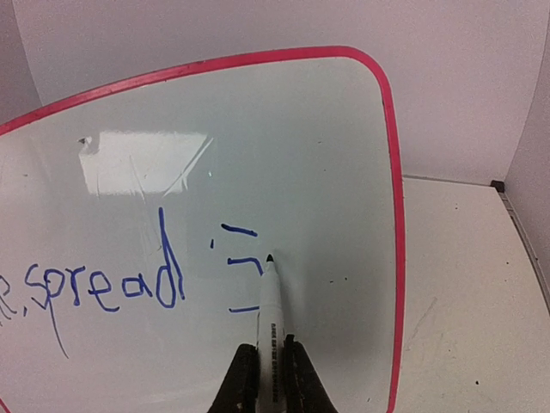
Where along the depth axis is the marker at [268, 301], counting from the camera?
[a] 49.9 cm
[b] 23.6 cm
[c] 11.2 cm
c
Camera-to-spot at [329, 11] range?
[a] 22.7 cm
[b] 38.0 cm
b
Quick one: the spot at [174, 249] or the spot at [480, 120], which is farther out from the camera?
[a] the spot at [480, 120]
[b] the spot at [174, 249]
a
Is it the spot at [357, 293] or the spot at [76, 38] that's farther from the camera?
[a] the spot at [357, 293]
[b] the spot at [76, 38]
b
